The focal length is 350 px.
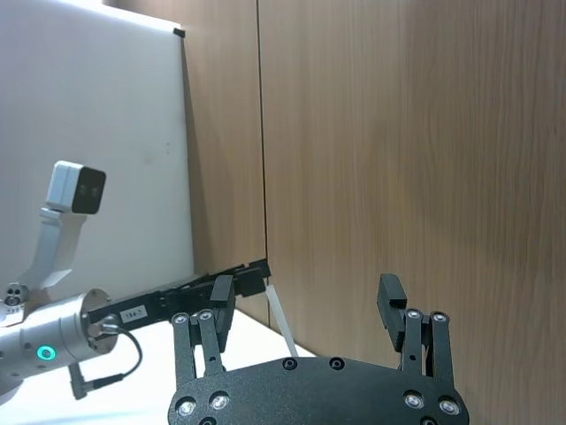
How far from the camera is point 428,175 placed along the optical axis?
0.364 meters

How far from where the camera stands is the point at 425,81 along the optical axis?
1.140 feet

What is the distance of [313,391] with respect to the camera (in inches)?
4.21

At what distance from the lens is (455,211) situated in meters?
0.346

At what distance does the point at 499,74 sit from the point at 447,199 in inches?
4.74

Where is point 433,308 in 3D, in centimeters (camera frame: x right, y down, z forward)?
(17.2, 10.8, 39.0)

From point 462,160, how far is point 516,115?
5.9 cm

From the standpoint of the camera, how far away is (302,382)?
0.110m

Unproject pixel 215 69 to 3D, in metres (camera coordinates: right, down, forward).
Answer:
(-0.135, -0.293, 0.711)

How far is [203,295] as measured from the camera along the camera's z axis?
28.3 centimetres

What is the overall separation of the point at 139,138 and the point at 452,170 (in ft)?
2.228

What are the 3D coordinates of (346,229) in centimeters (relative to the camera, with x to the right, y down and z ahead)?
(8.9, 2.3, 48.1)

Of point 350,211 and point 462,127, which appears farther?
point 350,211

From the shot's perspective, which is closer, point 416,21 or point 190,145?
point 416,21

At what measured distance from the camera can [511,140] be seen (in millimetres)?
293

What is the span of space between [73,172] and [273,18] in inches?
15.42

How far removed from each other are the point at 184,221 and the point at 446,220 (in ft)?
2.225

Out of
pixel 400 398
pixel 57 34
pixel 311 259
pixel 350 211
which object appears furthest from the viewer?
pixel 57 34

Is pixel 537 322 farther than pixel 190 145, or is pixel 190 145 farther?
pixel 190 145

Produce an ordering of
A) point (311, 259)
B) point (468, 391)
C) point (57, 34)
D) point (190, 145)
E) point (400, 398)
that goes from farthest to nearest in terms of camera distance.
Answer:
point (190, 145) > point (57, 34) > point (311, 259) > point (468, 391) > point (400, 398)

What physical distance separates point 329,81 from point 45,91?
0.561 m

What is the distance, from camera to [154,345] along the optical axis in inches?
24.30

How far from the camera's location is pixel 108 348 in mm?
310
